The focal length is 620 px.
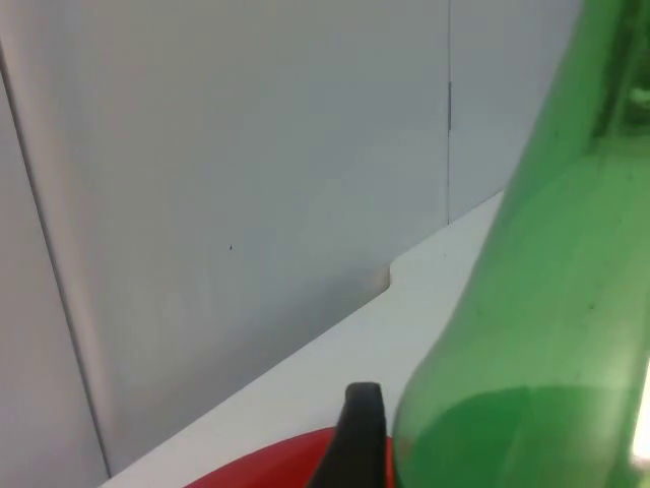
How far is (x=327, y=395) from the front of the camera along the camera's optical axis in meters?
0.37

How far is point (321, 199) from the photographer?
1.497 feet

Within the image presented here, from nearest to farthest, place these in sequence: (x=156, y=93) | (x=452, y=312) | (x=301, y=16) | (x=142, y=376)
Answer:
(x=156, y=93) < (x=142, y=376) < (x=301, y=16) < (x=452, y=312)

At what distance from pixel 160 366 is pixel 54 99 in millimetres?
161

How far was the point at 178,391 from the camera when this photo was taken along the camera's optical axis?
1.252ft

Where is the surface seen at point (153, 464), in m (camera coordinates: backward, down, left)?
(-0.328, 0.109, 0.091)

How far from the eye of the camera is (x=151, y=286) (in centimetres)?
35.2

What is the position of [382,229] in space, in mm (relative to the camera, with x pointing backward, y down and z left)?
(-530, -22, -46)

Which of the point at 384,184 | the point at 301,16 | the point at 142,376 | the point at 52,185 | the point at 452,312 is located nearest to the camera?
the point at 52,185

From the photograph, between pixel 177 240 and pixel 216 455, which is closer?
pixel 216 455

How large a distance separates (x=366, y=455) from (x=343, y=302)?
0.42 metres

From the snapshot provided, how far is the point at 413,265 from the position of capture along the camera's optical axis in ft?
1.78

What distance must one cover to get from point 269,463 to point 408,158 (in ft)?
1.07

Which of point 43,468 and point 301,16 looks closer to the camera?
point 43,468

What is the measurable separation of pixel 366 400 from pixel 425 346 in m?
0.32

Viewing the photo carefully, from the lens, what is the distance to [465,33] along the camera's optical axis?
57.2cm

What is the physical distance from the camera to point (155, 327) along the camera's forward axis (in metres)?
0.36

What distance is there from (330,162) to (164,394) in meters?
0.20

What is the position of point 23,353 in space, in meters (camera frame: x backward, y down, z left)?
(-0.300, 0.047, 0.146)

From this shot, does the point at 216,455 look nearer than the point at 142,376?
Yes

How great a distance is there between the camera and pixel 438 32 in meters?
0.54

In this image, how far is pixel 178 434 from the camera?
1.146ft

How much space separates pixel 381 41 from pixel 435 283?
0.635 ft
